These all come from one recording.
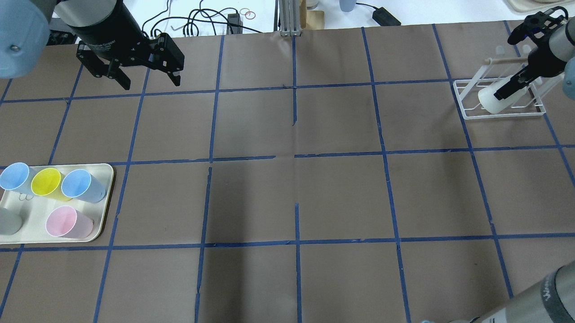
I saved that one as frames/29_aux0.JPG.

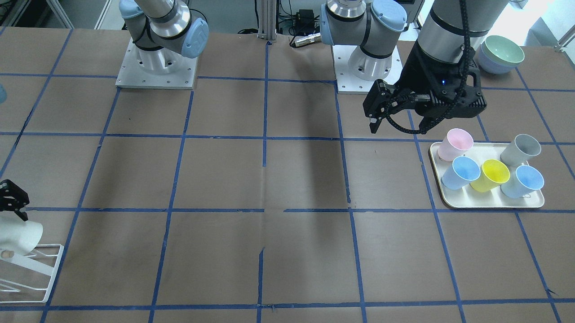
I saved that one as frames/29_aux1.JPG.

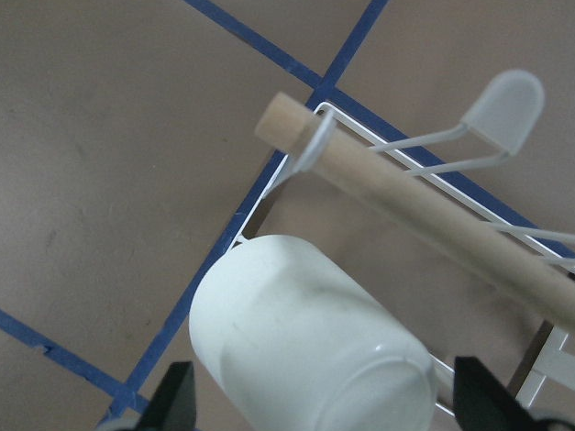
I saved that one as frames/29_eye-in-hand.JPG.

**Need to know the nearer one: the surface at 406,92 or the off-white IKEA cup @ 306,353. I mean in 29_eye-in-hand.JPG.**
The off-white IKEA cup @ 306,353.

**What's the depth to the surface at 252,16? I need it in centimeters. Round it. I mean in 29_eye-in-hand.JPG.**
Around 28cm.

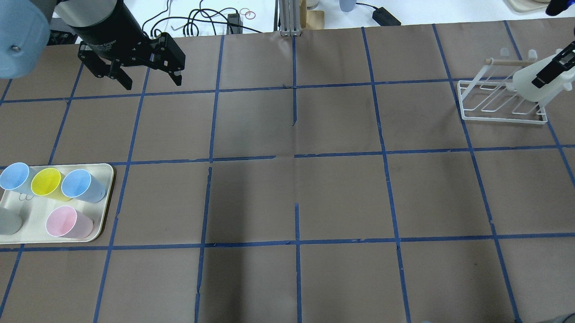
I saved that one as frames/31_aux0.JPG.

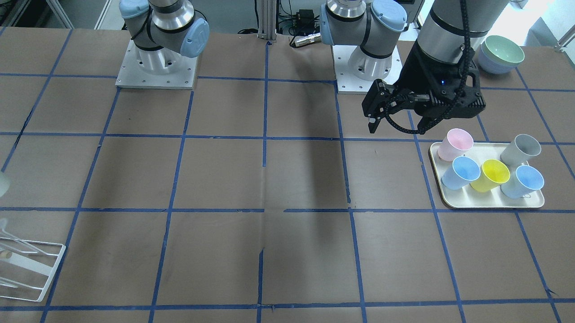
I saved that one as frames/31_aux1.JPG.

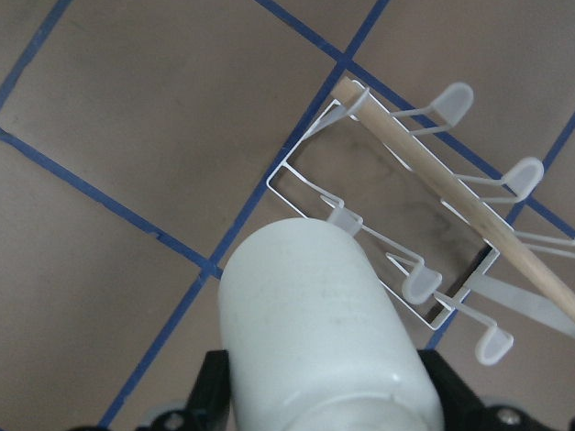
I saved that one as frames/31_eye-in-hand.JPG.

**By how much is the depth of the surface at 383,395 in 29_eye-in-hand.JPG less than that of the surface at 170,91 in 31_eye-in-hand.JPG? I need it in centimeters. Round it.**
27cm.

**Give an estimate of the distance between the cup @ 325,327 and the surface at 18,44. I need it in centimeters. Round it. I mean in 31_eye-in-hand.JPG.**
Around 40cm.

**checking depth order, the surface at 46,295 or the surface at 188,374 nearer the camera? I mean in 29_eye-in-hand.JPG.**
The surface at 188,374.

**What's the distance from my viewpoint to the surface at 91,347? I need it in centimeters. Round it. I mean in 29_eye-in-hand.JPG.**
Around 27cm.

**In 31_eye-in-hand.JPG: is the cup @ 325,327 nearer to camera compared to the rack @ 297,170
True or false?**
True.

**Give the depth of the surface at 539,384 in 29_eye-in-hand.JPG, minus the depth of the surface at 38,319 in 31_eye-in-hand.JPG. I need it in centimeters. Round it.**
-11cm.

